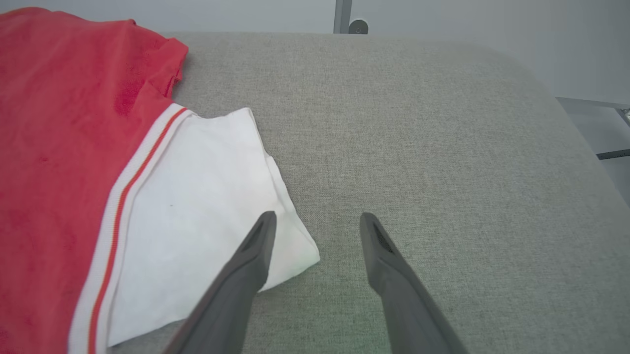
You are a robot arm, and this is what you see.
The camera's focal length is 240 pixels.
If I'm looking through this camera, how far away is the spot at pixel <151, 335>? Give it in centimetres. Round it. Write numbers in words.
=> thirteen centimetres
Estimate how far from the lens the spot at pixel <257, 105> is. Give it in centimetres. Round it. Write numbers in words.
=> twenty-one centimetres
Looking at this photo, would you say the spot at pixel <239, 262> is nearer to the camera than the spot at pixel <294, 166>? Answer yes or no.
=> yes
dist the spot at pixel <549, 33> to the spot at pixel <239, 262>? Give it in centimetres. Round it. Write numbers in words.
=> eighty-two centimetres
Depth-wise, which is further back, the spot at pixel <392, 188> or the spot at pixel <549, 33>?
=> the spot at pixel <549, 33>
